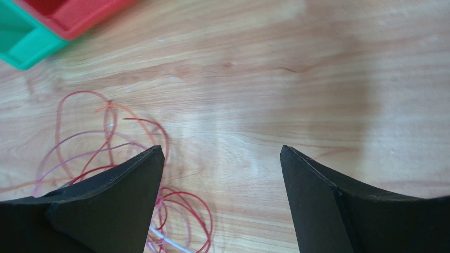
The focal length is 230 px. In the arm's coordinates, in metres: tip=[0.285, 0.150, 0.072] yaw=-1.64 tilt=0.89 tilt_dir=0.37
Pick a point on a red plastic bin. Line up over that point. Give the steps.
Red plastic bin: at (68, 16)
Going straight down, the gripper lands at: (252, 139)
Offset right in the picture ~ -0.185 m
Offset up in the picture ~ 0.124 m
Picture right, in the arm's axes = (cos(yaw), sin(yaw)) = (cos(-1.64), sin(-1.64)) = (-0.069, -0.998)
Picture up, in the arm's axes = (-sin(yaw), cos(yaw)) = (0.998, -0.069)
Move = offset right * picture right + offset up * picture up = -0.185 * (-0.069, -0.998) + 0.124 * (0.998, -0.069) = (0.137, 0.176) m
Target = tip + move = (0.285, 0.150) + (0.137, 0.176) = (0.422, 0.326) m
Length of the move = sqrt(0.137**2 + 0.176**2) = 0.223 m
Lined up before moving (within 0.02 m)? 0.223 >= 0.02, so no
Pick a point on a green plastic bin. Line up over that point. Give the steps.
Green plastic bin: at (29, 41)
Going straight down, the gripper lands at: (252, 139)
Offset right in the picture ~ -0.268 m
Offset up in the picture ~ 0.109 m
Picture right, in the arm's axes = (cos(yaw), sin(yaw)) = (cos(-1.64), sin(-1.64)) = (-0.069, -0.998)
Picture up, in the arm's axes = (-sin(yaw), cos(yaw)) = (0.998, -0.069)
Move = offset right * picture right + offset up * picture up = -0.268 * (-0.069, -0.998) + 0.109 * (0.998, -0.069) = (0.127, 0.260) m
Target = tip + move = (0.285, 0.150) + (0.127, 0.260) = (0.412, 0.410) m
Length of the move = sqrt(0.127**2 + 0.260**2) = 0.289 m
Lined up before moving (within 0.02 m)? 0.289 >= 0.02, so no
